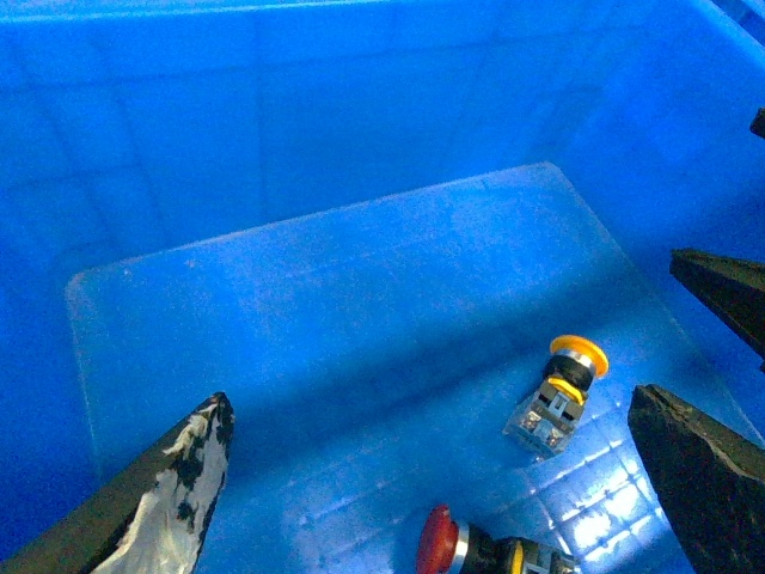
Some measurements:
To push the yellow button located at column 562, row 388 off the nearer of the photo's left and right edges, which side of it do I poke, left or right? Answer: left
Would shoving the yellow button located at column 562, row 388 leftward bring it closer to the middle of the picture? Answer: yes
